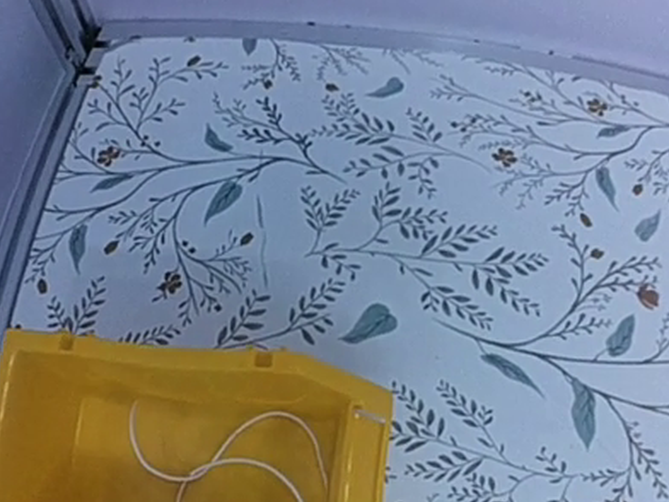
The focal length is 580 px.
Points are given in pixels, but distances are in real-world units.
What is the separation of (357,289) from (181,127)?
0.16m

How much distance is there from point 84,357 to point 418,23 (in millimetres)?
337

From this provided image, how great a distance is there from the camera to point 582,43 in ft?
1.34

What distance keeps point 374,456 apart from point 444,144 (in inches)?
8.11

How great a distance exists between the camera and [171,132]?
0.37 meters

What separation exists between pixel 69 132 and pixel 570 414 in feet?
1.26

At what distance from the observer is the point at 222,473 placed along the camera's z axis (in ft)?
0.92

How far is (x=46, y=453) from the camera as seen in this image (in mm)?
253

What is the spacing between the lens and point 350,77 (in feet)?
1.28

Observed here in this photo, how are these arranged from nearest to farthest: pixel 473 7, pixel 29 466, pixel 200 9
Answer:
pixel 29 466 < pixel 473 7 < pixel 200 9

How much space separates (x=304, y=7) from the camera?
0.42 meters

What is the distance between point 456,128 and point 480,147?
0.81 inches

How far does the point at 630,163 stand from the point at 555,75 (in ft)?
0.28

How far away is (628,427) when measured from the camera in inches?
11.37

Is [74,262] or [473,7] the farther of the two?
[473,7]

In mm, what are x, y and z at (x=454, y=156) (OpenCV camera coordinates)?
(76, -61, 364)

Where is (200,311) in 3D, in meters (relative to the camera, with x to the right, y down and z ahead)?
(-0.075, 0.033, 0.321)

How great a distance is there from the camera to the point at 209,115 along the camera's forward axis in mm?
379

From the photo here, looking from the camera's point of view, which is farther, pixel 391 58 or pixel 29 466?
pixel 391 58

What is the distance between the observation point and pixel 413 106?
1.248 ft

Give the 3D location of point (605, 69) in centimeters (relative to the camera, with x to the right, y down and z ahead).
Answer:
(20.7, -14.4, 40.3)

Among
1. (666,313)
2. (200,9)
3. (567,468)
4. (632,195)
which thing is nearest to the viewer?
(567,468)

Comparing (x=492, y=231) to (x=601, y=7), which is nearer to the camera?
(x=492, y=231)
